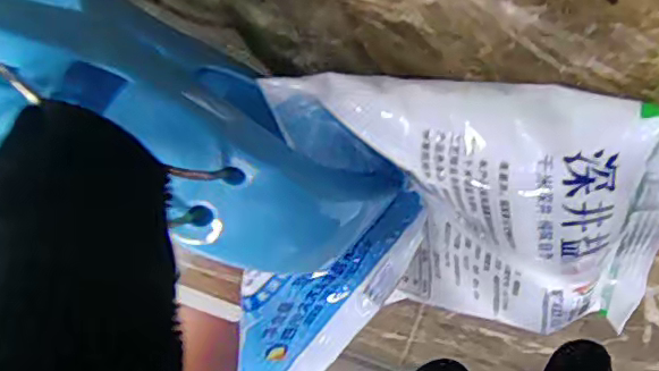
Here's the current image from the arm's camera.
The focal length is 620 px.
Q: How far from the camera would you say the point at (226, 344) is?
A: 55.7 centimetres
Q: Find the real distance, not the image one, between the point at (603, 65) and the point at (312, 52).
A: 7.3 centimetres
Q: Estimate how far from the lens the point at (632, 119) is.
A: 12.3 centimetres
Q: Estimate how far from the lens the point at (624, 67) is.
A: 12.2 centimetres
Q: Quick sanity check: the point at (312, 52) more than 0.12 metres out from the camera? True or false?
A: true
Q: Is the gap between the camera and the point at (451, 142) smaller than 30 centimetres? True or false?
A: true
